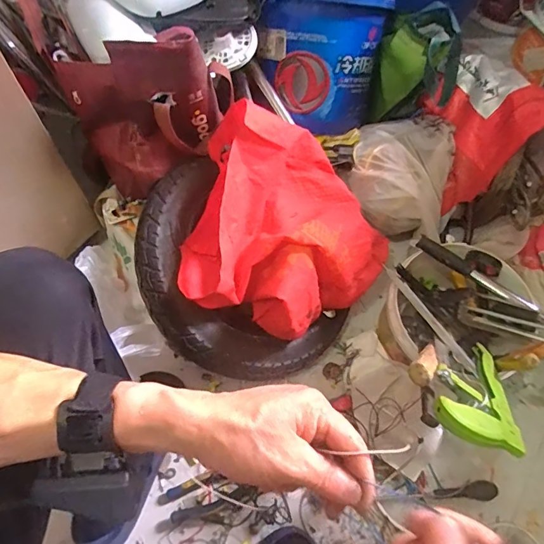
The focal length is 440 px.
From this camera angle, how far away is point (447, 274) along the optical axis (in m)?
0.865

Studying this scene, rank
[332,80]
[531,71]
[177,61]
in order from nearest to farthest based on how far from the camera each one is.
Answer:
[177,61] < [332,80] < [531,71]

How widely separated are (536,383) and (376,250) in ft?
1.285

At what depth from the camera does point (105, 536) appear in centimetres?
64.7

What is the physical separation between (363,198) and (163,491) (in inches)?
23.96

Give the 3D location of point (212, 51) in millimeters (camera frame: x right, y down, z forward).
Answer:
(-103, -378, 751)

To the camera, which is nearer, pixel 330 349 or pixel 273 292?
pixel 273 292

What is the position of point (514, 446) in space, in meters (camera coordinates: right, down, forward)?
(0.261, 0.188, 0.471)

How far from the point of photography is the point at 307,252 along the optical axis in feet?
2.094

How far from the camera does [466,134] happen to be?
2.712 ft

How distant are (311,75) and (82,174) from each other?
493 millimetres

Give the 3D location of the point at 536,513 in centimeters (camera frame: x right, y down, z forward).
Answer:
(42.4, 38.6, 70.0)

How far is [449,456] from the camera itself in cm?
72.8

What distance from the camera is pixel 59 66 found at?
0.618 metres

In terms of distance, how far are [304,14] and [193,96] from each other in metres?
0.305

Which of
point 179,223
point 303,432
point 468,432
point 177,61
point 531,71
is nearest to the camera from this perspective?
point 303,432

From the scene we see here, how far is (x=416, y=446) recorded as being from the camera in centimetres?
68.1

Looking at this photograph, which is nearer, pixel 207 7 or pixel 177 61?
pixel 177 61

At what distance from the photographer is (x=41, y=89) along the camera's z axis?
0.805 m

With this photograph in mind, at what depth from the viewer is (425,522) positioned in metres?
0.254

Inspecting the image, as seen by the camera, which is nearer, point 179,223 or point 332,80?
point 179,223

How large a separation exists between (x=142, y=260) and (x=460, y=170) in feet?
2.013

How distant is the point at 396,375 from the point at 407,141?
1.453ft
